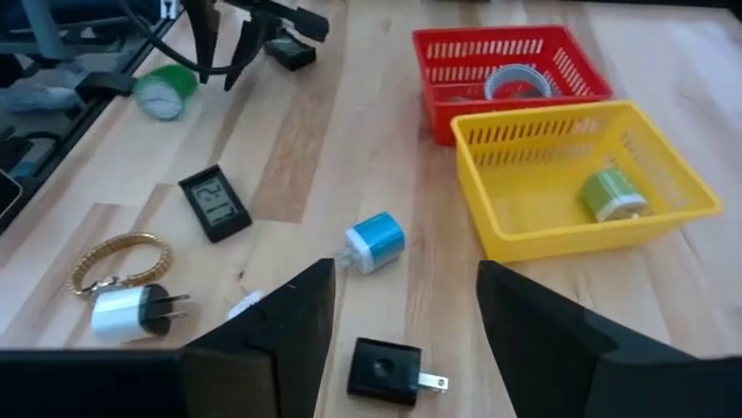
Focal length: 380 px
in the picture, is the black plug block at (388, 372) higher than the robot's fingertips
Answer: No
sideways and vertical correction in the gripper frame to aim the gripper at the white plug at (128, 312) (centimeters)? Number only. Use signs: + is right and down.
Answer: [-16.0, 8.3]
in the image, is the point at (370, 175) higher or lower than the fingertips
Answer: Higher
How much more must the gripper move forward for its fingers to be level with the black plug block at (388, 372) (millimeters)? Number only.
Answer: 65
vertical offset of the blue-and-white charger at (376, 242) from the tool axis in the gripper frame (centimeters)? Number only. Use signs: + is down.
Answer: 5.4
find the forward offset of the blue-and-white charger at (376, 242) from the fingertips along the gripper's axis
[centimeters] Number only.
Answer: 13.7
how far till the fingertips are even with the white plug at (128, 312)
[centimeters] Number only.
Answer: 9.6
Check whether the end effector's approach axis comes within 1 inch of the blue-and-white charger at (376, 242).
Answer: No
